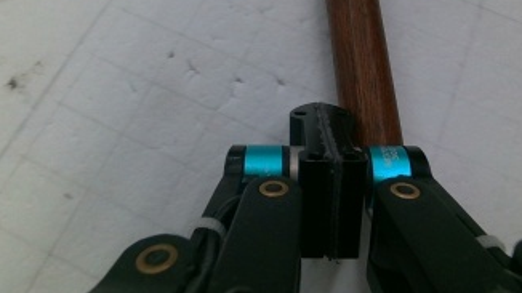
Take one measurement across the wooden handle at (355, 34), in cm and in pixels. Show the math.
Real size ≈ 1.4 cm
Opposite edges: (332, 39), (383, 30)
Size in pixels = √((383 − 332)² + (39 − 30)²) = 52 px
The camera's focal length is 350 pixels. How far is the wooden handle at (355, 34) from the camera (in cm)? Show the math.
Distance from the camera = focal length × real size ÷ size in pixels = 350 × 1.4 ÷ 52 = 9.4 cm
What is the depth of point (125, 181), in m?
0.108
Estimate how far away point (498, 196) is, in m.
0.110
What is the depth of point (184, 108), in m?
0.115
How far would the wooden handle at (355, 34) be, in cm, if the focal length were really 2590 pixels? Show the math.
Distance from the camera = focal length × real size ÷ size in pixels = 2590 × 1.4 ÷ 52 = 69.7 cm
